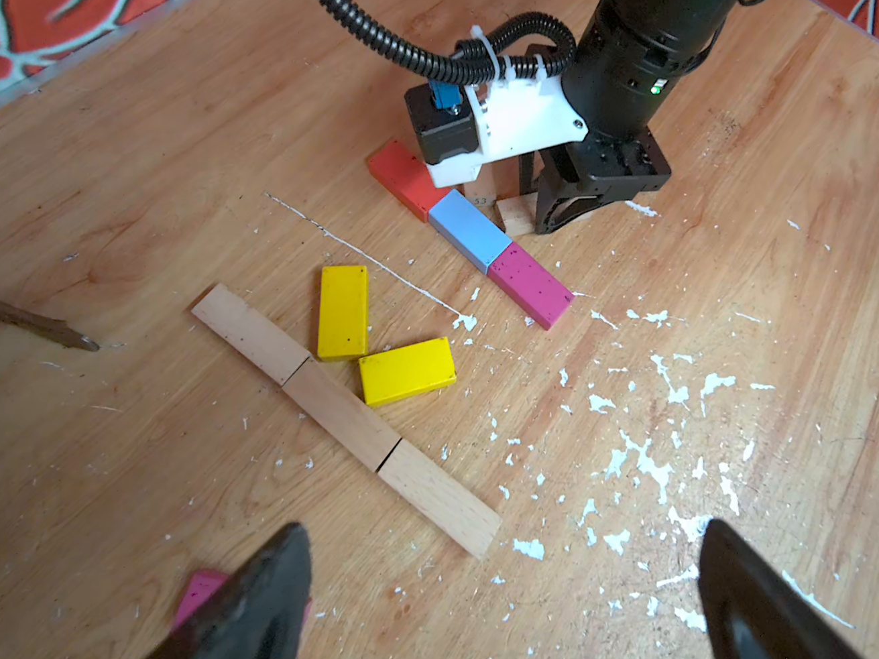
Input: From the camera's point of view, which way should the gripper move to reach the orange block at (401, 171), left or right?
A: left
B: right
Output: A
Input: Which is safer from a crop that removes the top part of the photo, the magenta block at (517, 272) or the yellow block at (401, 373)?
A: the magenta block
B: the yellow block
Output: B
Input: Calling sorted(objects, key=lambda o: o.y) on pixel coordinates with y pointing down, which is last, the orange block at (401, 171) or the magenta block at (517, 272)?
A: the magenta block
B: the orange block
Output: A
